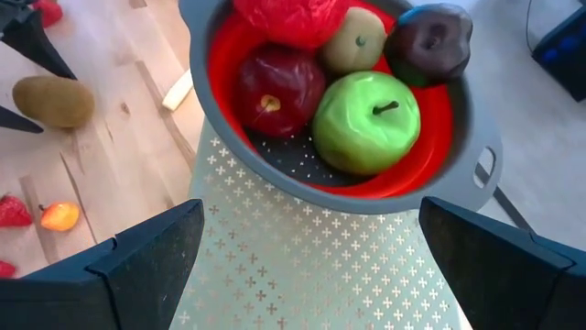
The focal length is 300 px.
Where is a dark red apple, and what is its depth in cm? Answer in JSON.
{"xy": [279, 79], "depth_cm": 19.2}
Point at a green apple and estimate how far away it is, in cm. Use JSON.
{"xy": [367, 119], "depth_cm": 20.0}
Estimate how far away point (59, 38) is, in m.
0.402
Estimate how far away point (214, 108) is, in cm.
16.1
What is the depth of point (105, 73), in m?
0.395
